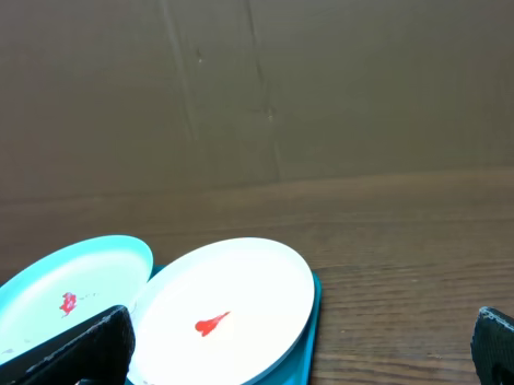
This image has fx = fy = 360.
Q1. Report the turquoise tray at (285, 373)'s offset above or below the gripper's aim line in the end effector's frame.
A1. 17.7 cm down

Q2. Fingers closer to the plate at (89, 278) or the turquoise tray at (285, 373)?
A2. The turquoise tray

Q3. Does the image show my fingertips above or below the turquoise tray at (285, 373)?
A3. Above

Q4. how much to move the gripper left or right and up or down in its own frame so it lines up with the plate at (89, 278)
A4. 25.9 cm left; 19.8 cm down

